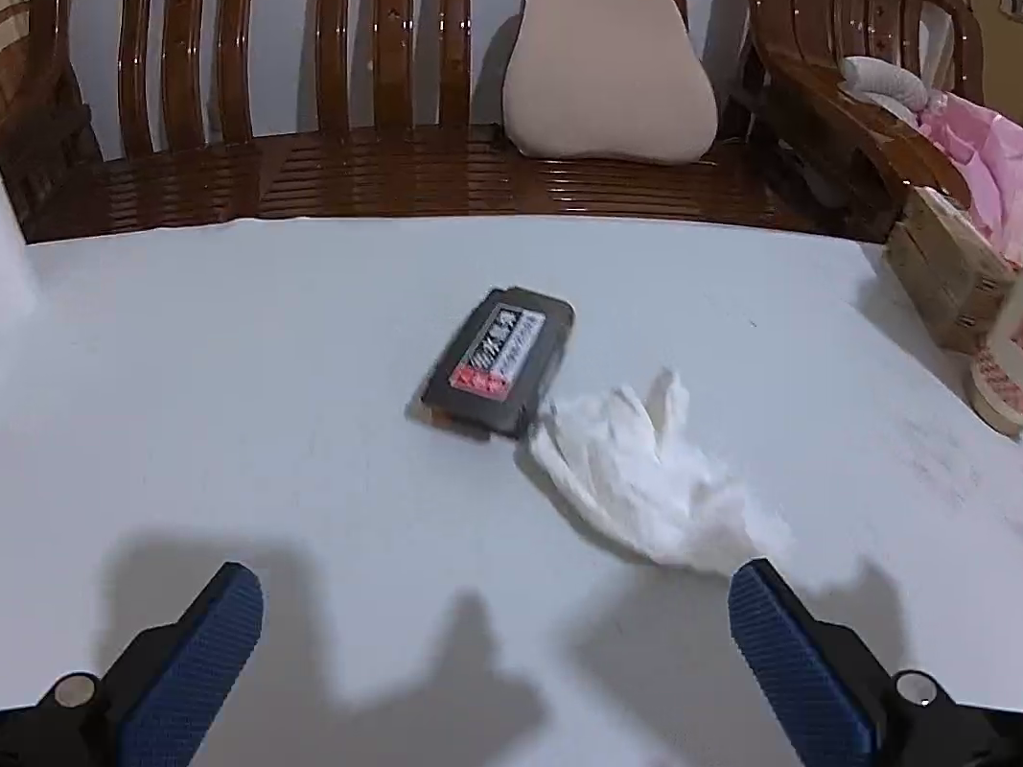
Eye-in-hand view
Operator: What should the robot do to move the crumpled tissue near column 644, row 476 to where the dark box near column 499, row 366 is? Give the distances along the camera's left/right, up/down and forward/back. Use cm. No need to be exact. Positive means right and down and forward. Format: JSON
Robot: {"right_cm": -6, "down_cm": -5, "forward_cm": 5}
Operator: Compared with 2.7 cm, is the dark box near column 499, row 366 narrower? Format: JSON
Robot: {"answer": false}
